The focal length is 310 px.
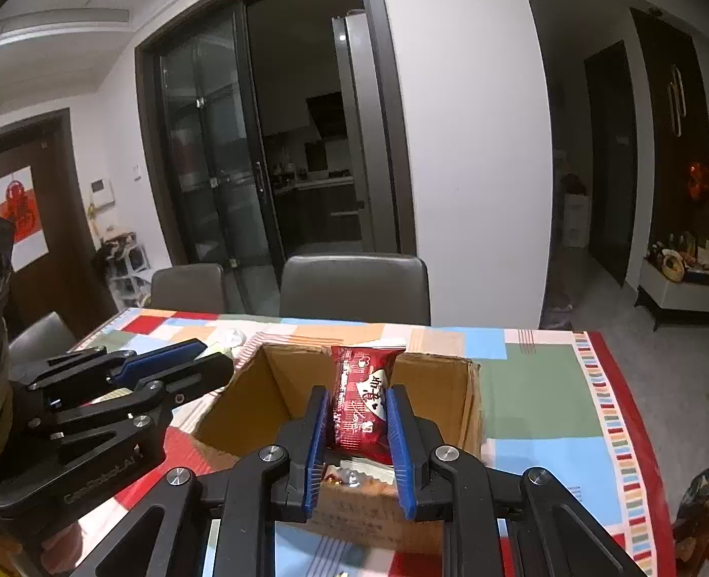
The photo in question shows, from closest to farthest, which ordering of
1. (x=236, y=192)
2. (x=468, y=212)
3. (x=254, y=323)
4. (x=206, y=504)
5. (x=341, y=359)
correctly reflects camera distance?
(x=206, y=504) < (x=341, y=359) < (x=254, y=323) < (x=468, y=212) < (x=236, y=192)

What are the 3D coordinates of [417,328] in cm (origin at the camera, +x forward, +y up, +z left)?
(59.7, -7.8, -12.2)

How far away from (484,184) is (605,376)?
0.934m

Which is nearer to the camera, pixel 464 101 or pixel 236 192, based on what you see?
pixel 464 101

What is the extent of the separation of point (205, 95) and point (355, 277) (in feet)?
4.951

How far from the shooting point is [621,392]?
33.6 cm

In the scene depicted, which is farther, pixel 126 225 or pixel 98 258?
pixel 126 225

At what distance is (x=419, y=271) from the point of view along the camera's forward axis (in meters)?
0.649

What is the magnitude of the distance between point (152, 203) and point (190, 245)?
398mm

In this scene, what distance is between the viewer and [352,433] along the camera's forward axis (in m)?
0.107

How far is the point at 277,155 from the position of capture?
12.047ft

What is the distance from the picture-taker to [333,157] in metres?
3.594

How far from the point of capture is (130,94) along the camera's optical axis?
1.329 m

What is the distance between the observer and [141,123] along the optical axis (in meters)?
1.415

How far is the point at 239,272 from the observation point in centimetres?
184.5

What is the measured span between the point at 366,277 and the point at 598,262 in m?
2.950

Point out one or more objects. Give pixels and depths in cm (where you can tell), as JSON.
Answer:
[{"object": "cardboard box", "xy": [470, 407]}, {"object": "tablecloth", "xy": [530, 407], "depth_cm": 36.9}, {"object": "red snack packet", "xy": [361, 402], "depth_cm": 11.4}]

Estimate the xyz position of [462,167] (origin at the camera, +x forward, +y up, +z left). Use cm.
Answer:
(111.8, 48.2, -42.0)
